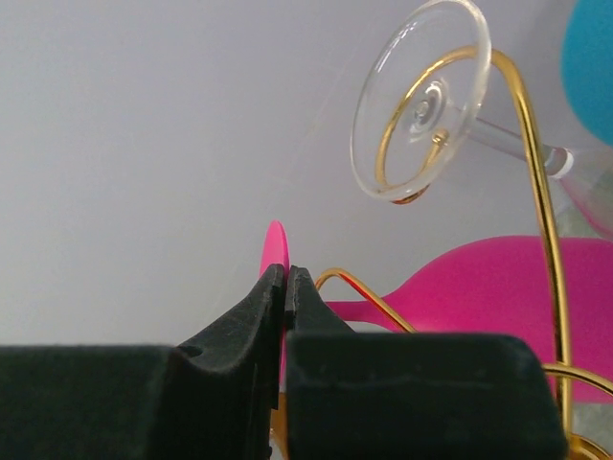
If you measured straight from the point at 42,40 to the point at 132,254 with a ruler, what would you get?
Options: 9 cm | 17 cm
Answer: 17 cm
How far from the camera would you say the point at 55,255 is?
Options: 17 cm | 34 cm | 8 cm | 70 cm
Answer: 34 cm
Distance from the point at 388,87 to the point at 161,415?
Options: 31 cm | 49 cm | 19 cm | 12 cm
Answer: 31 cm
